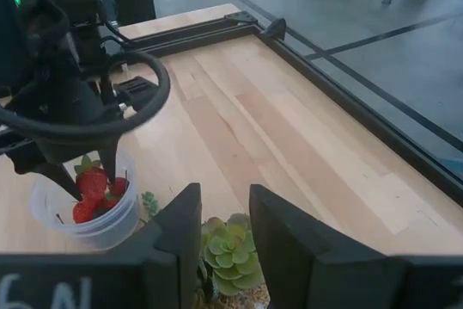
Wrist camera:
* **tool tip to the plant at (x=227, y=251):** 0.141 metres
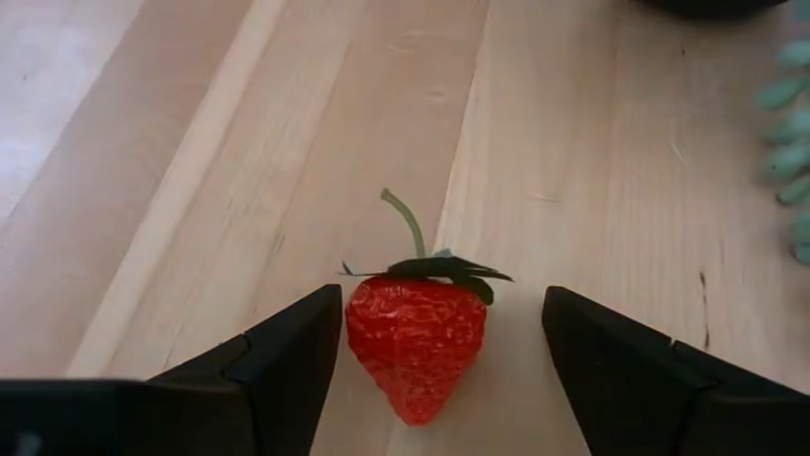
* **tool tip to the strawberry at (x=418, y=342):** 0.024 metres
